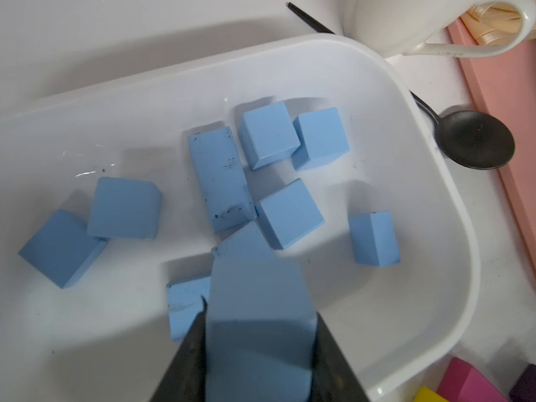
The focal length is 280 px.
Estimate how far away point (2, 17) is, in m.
0.200
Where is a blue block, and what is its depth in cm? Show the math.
Location: (262, 313)
Edge pixels: (205, 335), (314, 338)
Apparent size = sqrt((314 - 205)**2 + (338 - 335)**2) = 109 px
True size ~ 3.0 cm
Depth = focal length * true size / apparent size = 280 * 3.0 / 109 = 7.7 cm
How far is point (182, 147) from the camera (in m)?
0.195
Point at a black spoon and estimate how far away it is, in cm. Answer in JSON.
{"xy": [472, 136], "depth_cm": 22.5}
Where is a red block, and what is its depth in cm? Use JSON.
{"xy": [464, 389], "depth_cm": 17.6}
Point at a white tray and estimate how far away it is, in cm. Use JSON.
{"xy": [17, 349], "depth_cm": 14.6}
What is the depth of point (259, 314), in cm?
7.8
